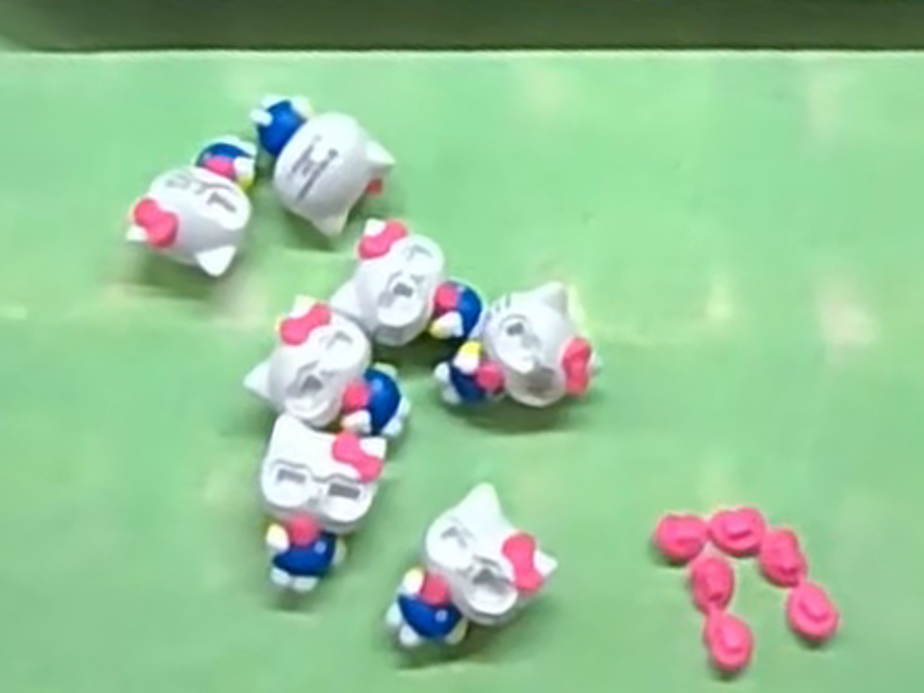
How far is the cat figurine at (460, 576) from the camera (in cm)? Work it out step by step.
Opposite edges: (397, 643), (529, 532)
Real size ≈ 3.7 cm
Size in the image = √((529 - 397)² + (643 - 532)²) = 172 px
Focal length ≈ 1630 px
Distance from the camera = focal length × real size / size in the image = 1630 × 3.7 / 172 = 35.1 cm
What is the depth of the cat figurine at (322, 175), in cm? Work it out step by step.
Opposite edges: (257, 105), (360, 205)
Real size ≈ 3.4 cm
Size in the image = √((360 - 257)² + (205 - 105)²) = 144 px
Distance from the camera = focal length × real size / size in the image = 1630 × 3.4 / 144 = 38.5 cm
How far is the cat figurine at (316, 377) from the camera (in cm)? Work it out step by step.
Opposite edges: (274, 340), (406, 418)
Real size ≈ 3.4 cm
Size in the image = √((406 - 274)² + (418 - 340)²) = 153 px
Distance from the camera = focal length × real size / size in the image = 1630 × 3.4 / 153 = 36.2 cm
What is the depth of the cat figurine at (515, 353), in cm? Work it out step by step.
Opposite edges: (435, 369), (594, 369)
Real size ≈ 3.6 cm
Size in the image = 594 - 435 = 159 px
Distance from the camera = focal length × real size / size in the image = 1630 × 3.6 / 159 = 36.9 cm
